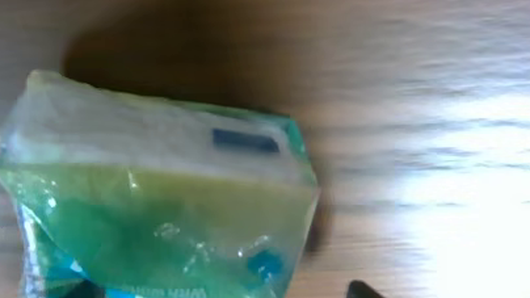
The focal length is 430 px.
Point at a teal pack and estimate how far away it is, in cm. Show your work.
Position in the image: (162, 187)
Edges: (19, 216), (294, 268)
Apparent span = sqrt((294 - 19)^2 + (268 - 216)^2) = 280 px
Real span ≈ 5.4 cm
Distance = focal length * real span / apparent span = 430 * 5.4 / 280 = 8.3 cm
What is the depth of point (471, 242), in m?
0.099
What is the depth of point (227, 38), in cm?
7.8
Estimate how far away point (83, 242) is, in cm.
7.9
